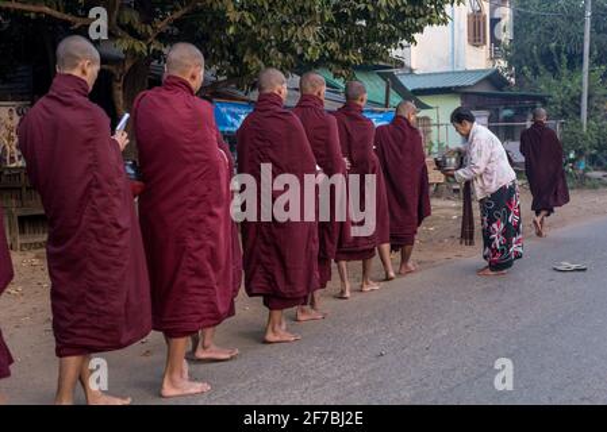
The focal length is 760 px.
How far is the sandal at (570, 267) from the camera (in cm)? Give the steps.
Edges: (552, 267), (587, 267)
True size: about 35.8 cm
Apparent size = 587 - 552 = 35 px
Distance from the camera = focal length * true size / apparent size = 760 * 35.8 / 35 = 777.4 cm
